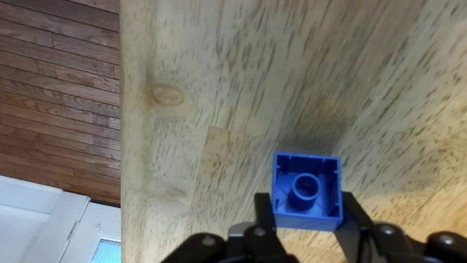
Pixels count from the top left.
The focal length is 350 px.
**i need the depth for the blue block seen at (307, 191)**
It's 16.1 cm away.

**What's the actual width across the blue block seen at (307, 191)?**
Probably around 3.1 cm.

